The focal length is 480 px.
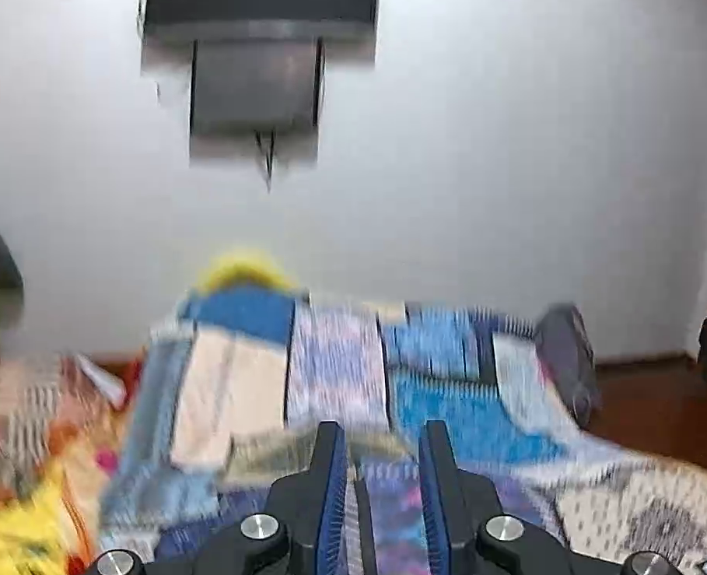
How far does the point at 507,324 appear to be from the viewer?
38.76 inches

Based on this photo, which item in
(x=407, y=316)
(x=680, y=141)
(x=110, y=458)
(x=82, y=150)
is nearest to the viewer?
(x=110, y=458)

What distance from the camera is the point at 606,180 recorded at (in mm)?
1695

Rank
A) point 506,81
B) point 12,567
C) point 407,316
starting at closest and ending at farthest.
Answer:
1. point 12,567
2. point 407,316
3. point 506,81

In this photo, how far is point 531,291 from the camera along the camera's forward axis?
1.796m

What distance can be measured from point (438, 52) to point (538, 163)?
21.58 inches

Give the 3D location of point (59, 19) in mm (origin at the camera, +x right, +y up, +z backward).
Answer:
(-1035, 944, -1238)

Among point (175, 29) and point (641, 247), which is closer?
point (175, 29)

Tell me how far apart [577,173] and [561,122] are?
213 mm

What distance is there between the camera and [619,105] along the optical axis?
5.272 ft

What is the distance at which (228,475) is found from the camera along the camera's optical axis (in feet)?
1.719

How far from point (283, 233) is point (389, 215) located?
36.4 cm

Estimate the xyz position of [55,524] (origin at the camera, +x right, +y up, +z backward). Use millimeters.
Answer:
(-365, -274, -441)

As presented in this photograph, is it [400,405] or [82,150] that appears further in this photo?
[82,150]

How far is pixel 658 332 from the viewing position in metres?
1.983

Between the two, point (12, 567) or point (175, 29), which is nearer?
point (12, 567)

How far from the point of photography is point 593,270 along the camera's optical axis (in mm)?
1811

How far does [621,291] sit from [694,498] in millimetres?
1665

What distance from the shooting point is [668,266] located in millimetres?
1868

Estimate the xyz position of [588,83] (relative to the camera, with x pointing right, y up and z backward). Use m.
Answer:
(0.886, 0.802, -1.565)

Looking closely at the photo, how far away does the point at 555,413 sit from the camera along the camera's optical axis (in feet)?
2.717

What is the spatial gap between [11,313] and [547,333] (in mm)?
2072

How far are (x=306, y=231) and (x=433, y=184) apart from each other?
0.465 meters
